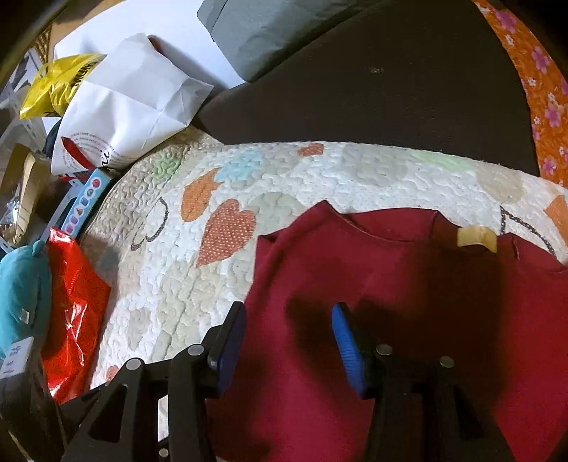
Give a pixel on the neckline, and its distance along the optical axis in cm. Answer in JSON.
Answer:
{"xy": [391, 227], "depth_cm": 17.2}

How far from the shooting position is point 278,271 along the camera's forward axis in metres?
0.173

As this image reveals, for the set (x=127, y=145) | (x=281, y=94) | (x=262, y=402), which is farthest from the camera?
(x=127, y=145)

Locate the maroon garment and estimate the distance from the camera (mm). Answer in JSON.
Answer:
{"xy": [355, 284], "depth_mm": 151}

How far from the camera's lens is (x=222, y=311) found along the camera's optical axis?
0.222 metres

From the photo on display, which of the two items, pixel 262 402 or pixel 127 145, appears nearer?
pixel 262 402

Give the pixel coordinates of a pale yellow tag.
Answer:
[476,238]

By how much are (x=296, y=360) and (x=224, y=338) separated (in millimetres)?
70

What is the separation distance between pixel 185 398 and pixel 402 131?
12.95 inches

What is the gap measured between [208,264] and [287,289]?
0.135 meters

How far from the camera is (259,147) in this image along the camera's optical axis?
35.1cm

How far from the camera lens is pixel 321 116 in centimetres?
27.8

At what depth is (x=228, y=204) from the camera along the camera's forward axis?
0.954 feet

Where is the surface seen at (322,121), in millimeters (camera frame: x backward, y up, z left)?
(-283, 196, -55)

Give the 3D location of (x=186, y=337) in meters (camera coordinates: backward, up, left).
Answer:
(-0.223, -0.100, 0.115)

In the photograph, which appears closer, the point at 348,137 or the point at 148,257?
the point at 348,137

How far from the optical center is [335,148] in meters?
0.278

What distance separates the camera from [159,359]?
0.220 m

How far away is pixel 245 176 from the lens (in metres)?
0.310

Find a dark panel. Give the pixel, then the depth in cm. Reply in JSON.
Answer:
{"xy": [355, 89], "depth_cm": 21.7}

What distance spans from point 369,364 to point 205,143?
1.774 feet
